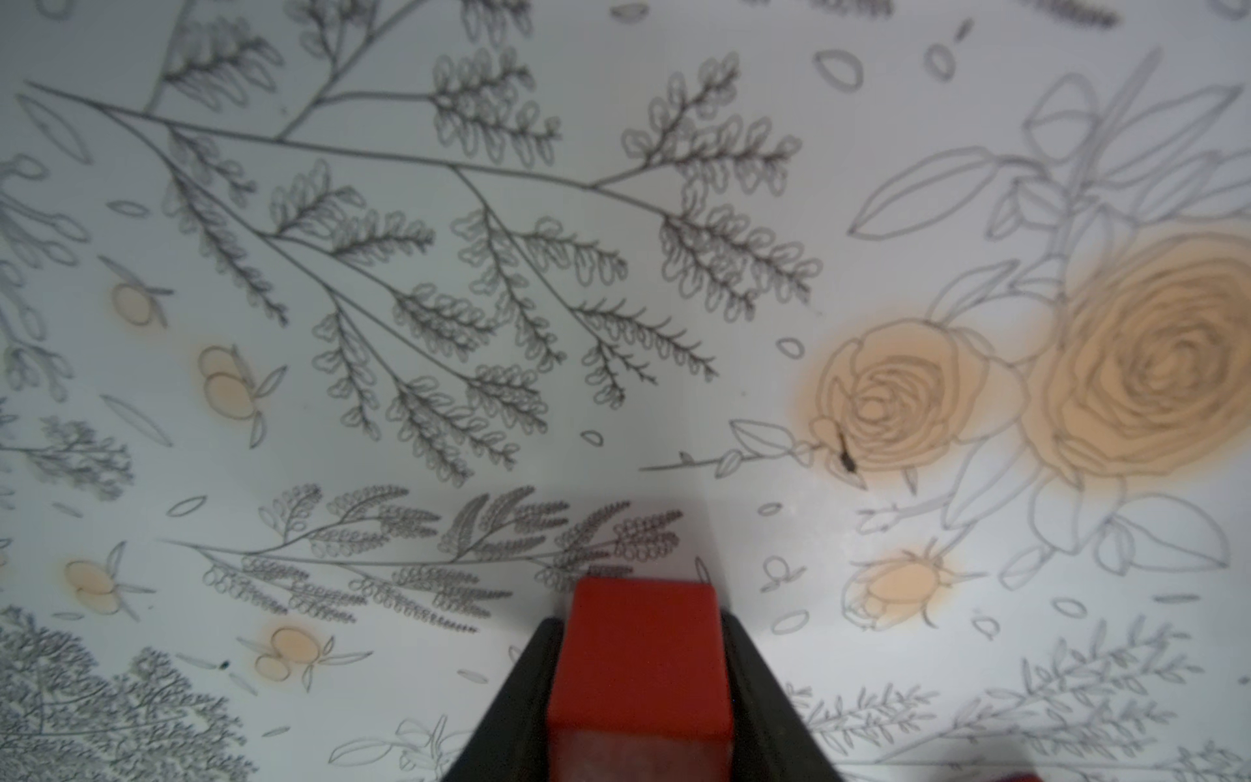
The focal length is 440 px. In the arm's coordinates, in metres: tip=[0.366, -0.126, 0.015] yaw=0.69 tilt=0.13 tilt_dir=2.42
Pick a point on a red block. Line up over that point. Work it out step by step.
Red block: at (640, 721)
Spot straight below the gripper: (632, 637)
Error right in the image ≈ 0.002 m
Error up in the image ≈ 0.010 m, after correcting for the viewing angle (in raw pixels, the point is below the landing spot)
Image right, in the arm's axes = (cos(yaw), sin(yaw)) = (cos(0.69), sin(0.69)) = (0.771, 0.637)
Image up, in the arm's axes = (-sin(yaw), cos(yaw)) = (-0.637, 0.771)
Move = error right · image right + error up · image up = 0.002 · (0.771, 0.637) + 0.010 · (-0.637, 0.771) = (-0.005, 0.009) m
New position = tip + move = (0.366, -0.126) + (-0.005, 0.009) = (0.361, -0.117) m
Length of the move = √((-0.005)² + 0.009²) = 0.010 m
Lined up already (within 0.02 m)? 0.010 < 0.02, so yes
